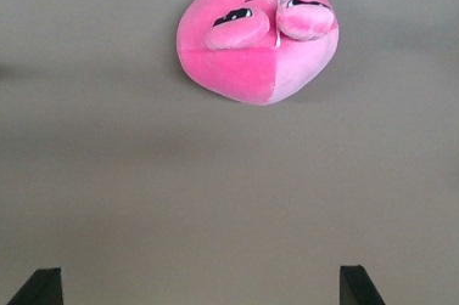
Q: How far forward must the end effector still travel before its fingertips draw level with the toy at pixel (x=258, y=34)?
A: 29.5 centimetres
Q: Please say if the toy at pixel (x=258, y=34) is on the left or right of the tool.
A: right
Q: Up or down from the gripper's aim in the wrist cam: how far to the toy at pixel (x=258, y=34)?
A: up 9.1 centimetres
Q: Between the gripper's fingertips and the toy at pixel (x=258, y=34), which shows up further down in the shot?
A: the gripper's fingertips
